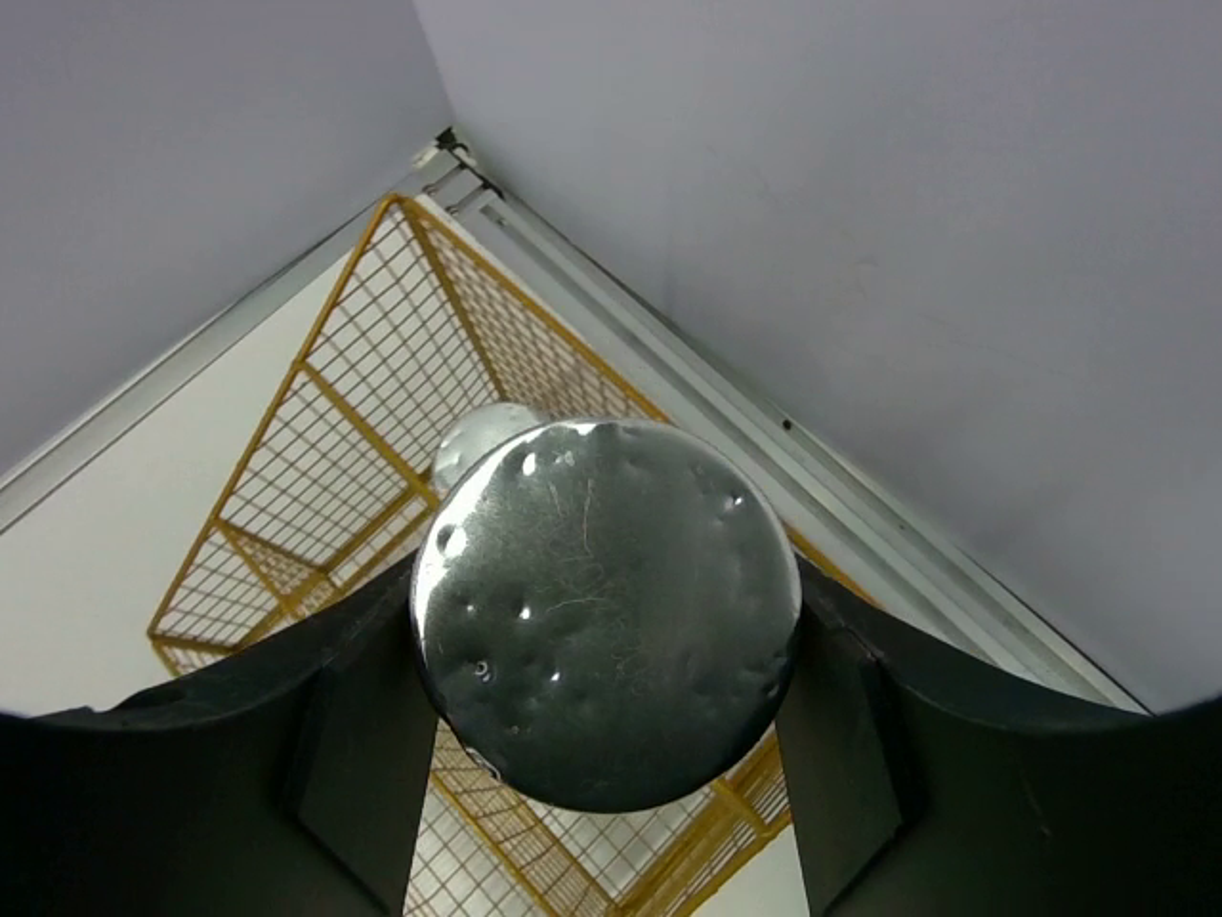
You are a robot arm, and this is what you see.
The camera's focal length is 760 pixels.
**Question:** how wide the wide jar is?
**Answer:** 0.055 metres

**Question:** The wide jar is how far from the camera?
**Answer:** Approximately 0.105 metres.

